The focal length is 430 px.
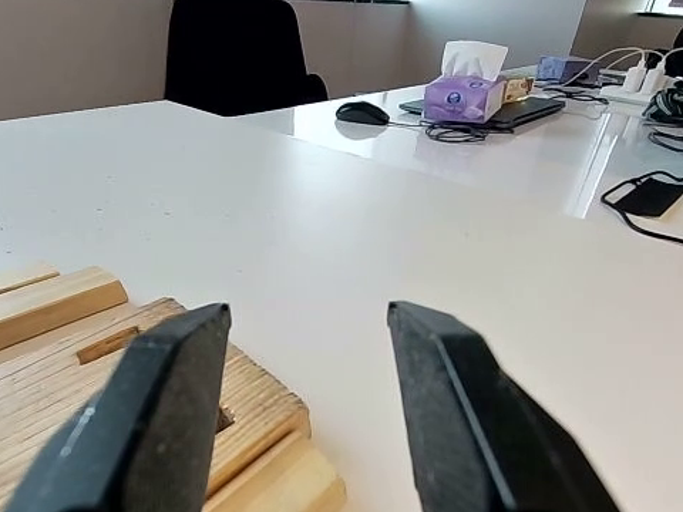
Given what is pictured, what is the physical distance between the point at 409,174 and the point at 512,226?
0.17m

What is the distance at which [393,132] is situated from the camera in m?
0.77

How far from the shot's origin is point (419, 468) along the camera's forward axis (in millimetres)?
79

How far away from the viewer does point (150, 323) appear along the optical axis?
24.4 cm

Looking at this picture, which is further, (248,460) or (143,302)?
(143,302)

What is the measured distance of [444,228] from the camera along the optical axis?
1.435ft

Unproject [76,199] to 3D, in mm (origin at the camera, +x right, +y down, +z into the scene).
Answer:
(-282, -59, 456)

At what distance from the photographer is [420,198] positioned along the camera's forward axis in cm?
50.2

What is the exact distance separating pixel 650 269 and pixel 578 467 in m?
0.41

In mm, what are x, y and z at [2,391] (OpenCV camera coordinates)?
(-161, 64, 195)

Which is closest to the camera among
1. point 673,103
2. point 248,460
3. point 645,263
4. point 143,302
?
point 248,460

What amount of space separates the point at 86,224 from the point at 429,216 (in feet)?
1.11

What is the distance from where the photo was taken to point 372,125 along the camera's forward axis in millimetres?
802

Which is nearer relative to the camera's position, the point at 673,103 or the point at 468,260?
the point at 468,260

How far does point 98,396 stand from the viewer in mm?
62

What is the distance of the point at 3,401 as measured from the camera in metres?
0.19

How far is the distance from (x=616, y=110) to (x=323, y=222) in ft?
2.83

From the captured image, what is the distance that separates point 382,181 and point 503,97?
0.43 meters

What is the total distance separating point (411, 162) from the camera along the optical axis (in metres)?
0.62

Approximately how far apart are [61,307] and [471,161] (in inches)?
21.52

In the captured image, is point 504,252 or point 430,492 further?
point 504,252

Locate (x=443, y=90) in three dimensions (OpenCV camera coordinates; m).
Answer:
(0.178, -0.290, 0.793)

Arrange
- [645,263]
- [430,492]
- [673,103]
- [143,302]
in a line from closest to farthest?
1. [430,492]
2. [143,302]
3. [645,263]
4. [673,103]
